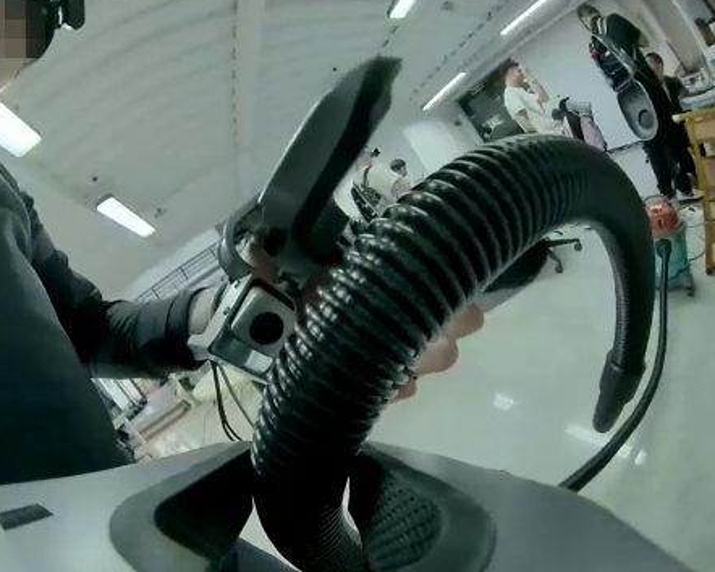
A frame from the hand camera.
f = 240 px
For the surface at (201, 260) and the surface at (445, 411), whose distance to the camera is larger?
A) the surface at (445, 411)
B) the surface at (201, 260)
B
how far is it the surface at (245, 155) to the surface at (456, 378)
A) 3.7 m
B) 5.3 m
A
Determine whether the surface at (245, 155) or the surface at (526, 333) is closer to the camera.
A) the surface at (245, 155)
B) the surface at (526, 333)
B
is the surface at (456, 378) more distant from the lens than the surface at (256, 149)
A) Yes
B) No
B
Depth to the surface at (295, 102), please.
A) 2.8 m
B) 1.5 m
A
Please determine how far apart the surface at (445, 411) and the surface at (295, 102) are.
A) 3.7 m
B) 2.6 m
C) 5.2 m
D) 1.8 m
A
